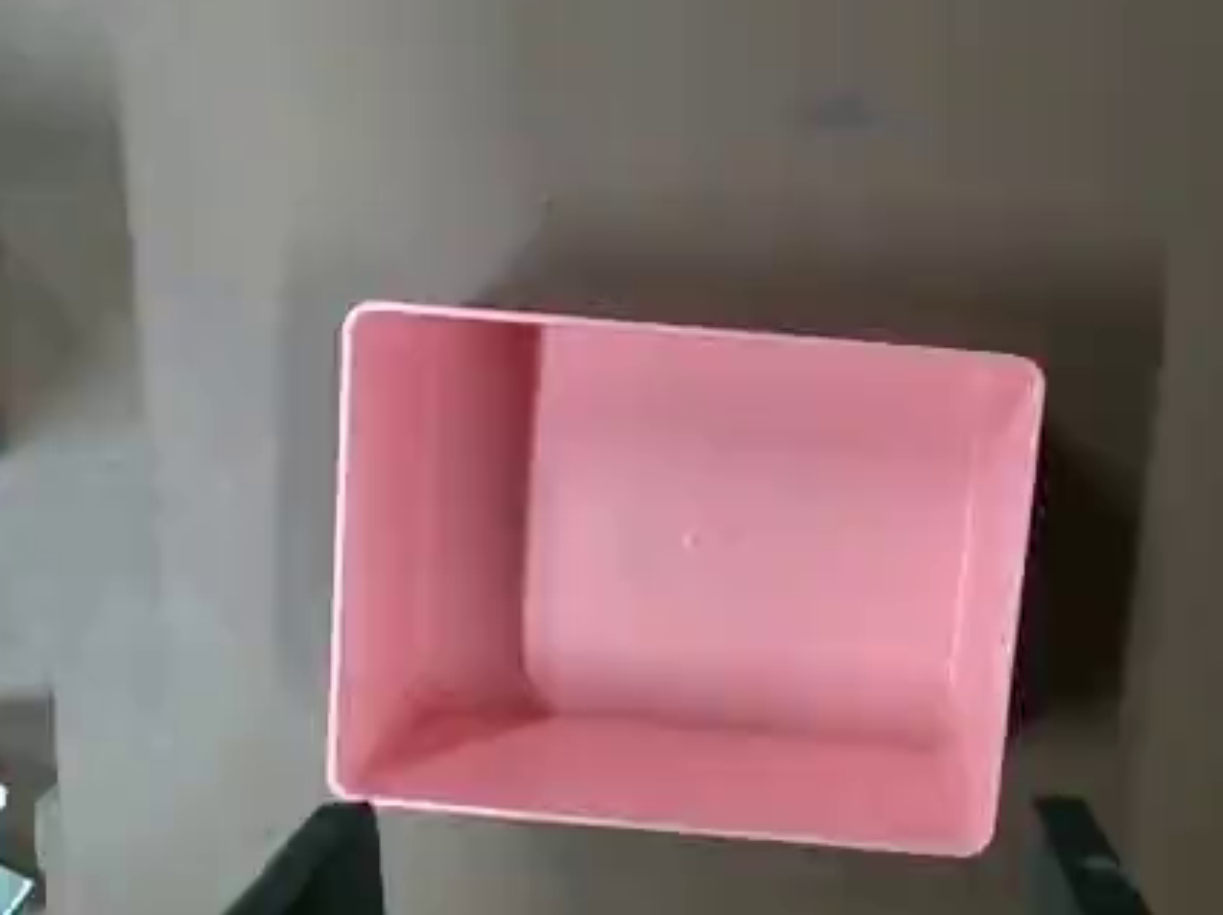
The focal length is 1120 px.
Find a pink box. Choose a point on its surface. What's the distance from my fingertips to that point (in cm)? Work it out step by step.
Where the fingertips would meet: pixel (713, 809), depth ≈ 15.6 cm
Pink box: pixel (683, 576), depth ≈ 62.0 cm
Forward = object depth − fingertip depth = 62.0 − 15.6 = 46.4 cm
Right of the fingertips ≈ -4.2 cm
Down from the fingertips ≈ 3.3 cm
Distance = √(forward² + right² + down²) = √(46.4² + (-4.2)² + 3.3²) = 46.7 cm
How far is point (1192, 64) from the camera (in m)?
0.585
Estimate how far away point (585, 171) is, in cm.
59.8
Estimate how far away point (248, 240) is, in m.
0.606
